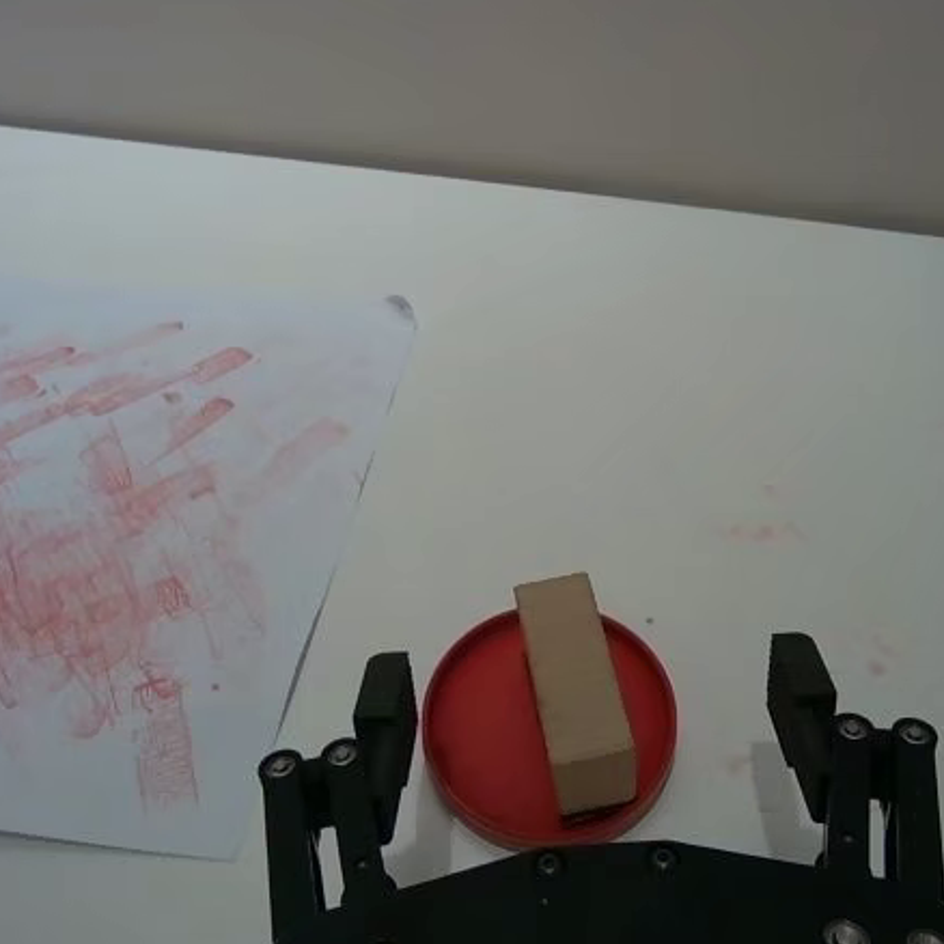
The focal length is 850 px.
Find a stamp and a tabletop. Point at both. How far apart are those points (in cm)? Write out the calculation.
Stamp: at (572, 688), depth ≈ 19.3 cm
Tabletop: at (766, 535), depth ≈ 26.8 cm
Gap across the image ≈ 6.7 cm
Depth gap = 26.8 - 19.3 = 7.5 cm
Total distance = √(gap across the image² + depth gap²) = √(6.7² + 7.5²) = 10.1 cm
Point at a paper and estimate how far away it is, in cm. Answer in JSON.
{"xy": [78, 539], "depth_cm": 25.3}
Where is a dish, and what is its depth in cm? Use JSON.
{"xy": [460, 738], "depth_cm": 20.9}
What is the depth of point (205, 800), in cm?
20.3
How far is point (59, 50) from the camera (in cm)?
38.0
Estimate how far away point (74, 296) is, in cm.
32.6
